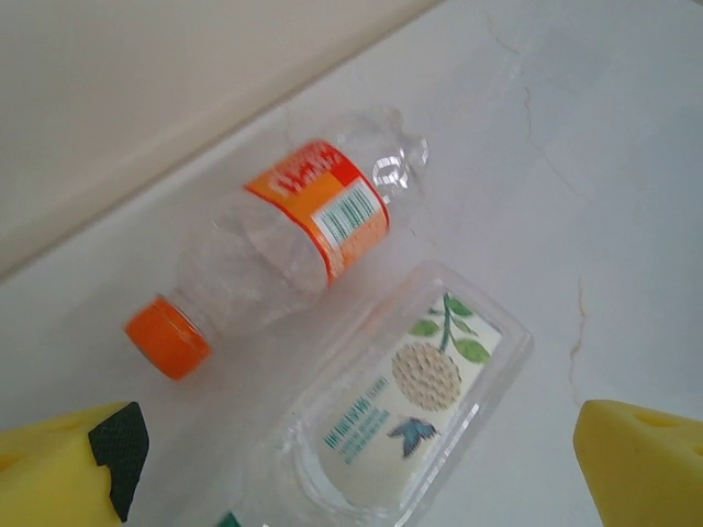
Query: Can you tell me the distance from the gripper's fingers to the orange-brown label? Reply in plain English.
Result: 11.1 cm, roughly.
